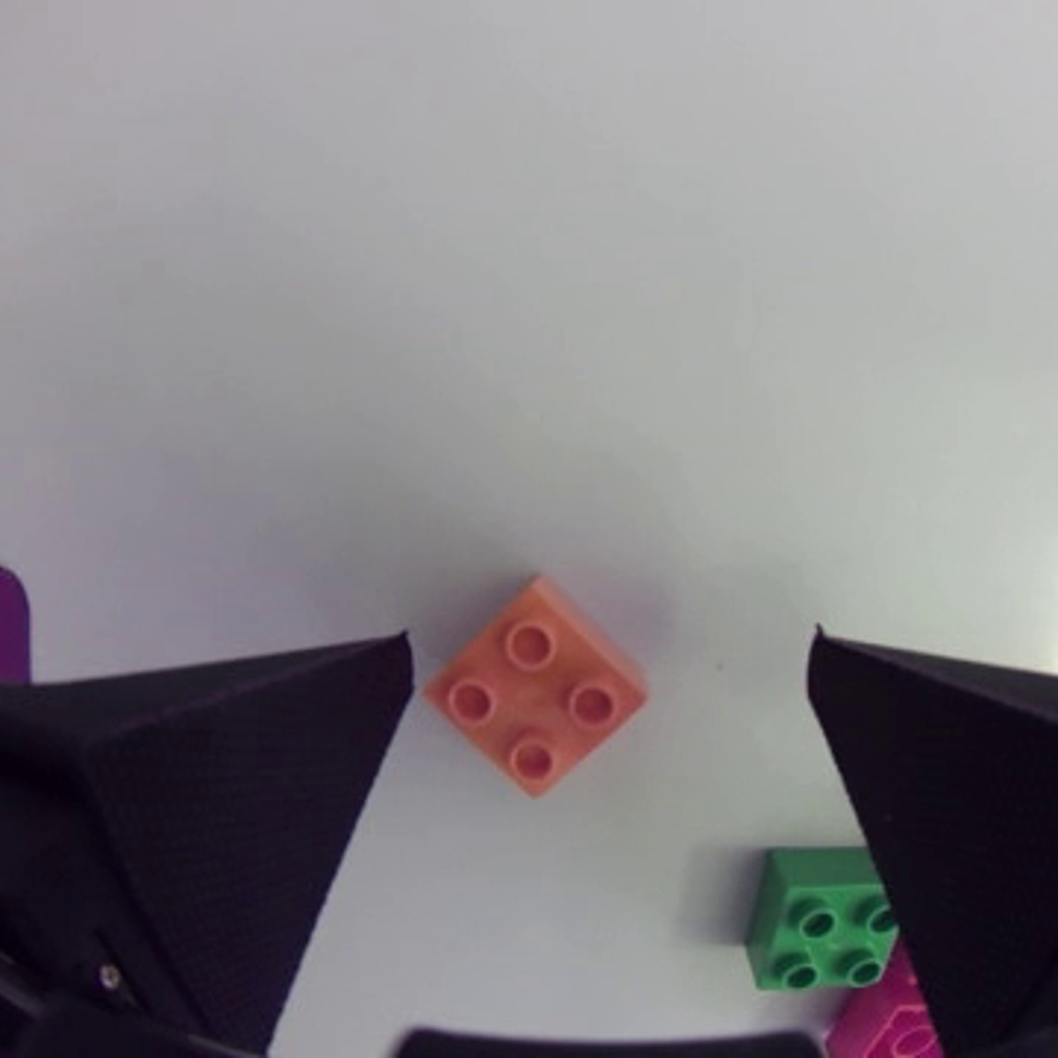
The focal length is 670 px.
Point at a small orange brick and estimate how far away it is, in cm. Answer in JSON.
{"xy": [536, 689], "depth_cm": 12.0}
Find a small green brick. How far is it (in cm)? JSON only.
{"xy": [821, 921], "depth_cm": 11.7}
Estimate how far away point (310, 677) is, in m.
0.081
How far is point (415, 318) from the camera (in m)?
0.143
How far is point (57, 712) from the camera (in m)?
0.045
